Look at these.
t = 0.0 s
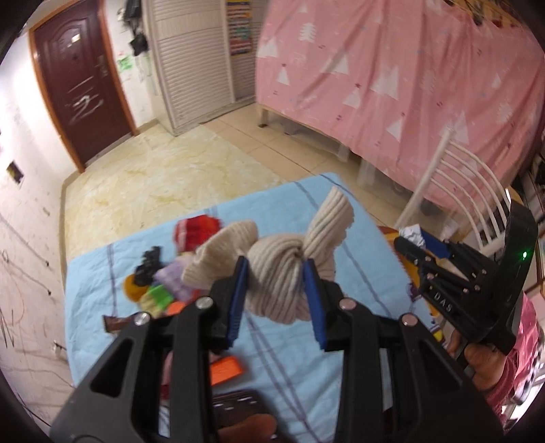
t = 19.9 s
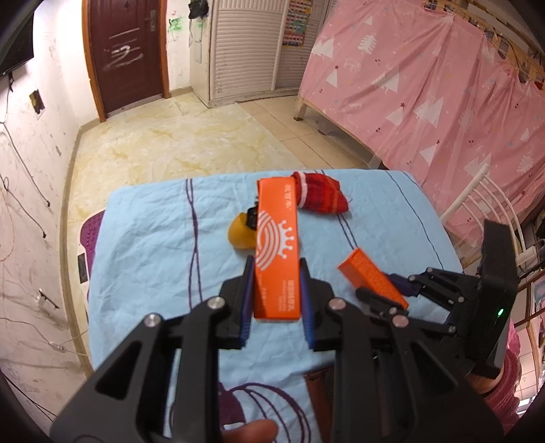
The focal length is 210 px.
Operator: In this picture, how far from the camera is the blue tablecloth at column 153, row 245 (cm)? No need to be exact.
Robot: Approx. 22 centimeters
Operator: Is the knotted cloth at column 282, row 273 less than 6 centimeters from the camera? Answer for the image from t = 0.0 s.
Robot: Nope
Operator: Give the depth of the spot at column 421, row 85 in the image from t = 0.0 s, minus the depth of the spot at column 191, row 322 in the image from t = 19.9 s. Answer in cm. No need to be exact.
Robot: 74 centimeters
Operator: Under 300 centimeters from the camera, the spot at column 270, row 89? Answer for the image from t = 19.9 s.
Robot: Yep
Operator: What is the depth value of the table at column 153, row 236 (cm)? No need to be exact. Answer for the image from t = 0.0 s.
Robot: Approx. 31 centimeters
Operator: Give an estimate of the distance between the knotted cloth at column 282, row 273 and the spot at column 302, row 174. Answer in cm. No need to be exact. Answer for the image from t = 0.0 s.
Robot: Approx. 144 centimeters
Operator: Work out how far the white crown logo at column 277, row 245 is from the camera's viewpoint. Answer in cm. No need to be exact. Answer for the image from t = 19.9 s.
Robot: Approx. 11 centimeters
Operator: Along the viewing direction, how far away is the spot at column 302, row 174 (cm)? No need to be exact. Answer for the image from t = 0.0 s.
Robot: Approx. 150 centimeters
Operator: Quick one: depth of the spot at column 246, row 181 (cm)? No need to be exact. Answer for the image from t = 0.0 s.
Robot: Approx. 145 centimeters
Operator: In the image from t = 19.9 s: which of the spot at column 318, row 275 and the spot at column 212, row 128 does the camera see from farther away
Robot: The spot at column 212, row 128
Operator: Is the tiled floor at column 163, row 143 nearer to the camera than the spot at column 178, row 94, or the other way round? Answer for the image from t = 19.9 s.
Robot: The tiled floor at column 163, row 143
